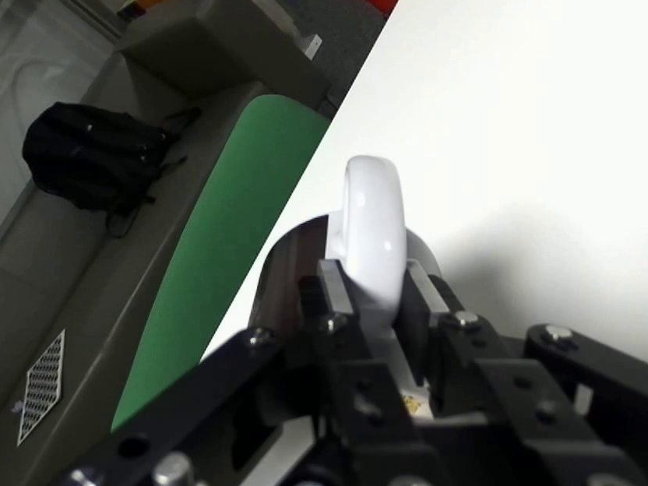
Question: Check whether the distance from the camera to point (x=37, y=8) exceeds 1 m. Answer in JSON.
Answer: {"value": true}

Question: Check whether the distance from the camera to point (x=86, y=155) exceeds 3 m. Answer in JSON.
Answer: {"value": false}

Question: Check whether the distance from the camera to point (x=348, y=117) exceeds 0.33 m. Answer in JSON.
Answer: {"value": true}

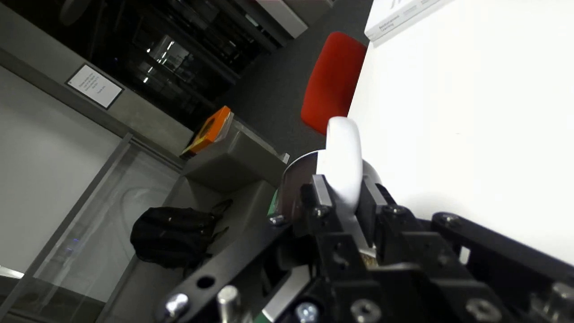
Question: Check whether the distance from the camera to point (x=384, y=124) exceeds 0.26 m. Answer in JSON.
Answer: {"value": true}

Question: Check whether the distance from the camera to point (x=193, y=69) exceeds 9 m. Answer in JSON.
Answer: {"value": false}

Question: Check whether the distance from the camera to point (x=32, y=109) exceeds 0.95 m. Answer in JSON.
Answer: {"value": true}

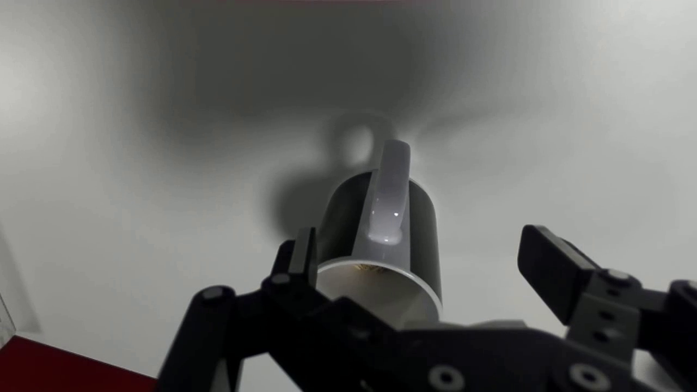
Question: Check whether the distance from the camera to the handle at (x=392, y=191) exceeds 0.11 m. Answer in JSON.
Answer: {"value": true}

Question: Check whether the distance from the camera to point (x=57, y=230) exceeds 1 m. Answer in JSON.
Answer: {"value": false}

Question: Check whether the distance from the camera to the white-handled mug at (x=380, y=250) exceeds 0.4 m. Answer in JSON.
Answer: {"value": false}

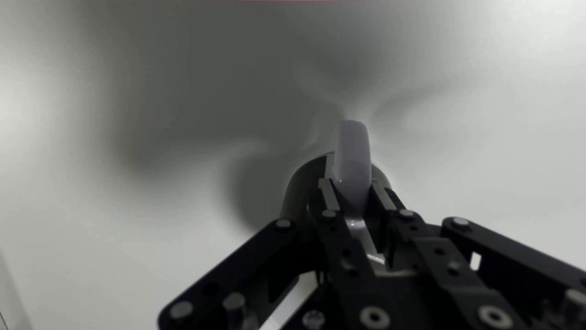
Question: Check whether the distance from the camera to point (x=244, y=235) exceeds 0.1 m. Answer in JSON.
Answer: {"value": true}

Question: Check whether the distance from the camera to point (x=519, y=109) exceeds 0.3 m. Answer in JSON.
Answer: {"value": false}

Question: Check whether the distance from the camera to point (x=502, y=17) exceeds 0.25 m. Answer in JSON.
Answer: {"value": false}

